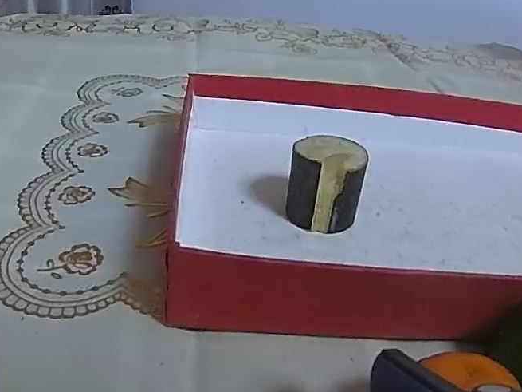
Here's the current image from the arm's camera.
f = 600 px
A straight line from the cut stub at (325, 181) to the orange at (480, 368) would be 117 millimeters long.
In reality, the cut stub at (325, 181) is 33 millimeters wide.
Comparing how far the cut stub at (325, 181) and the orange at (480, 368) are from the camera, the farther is the cut stub.
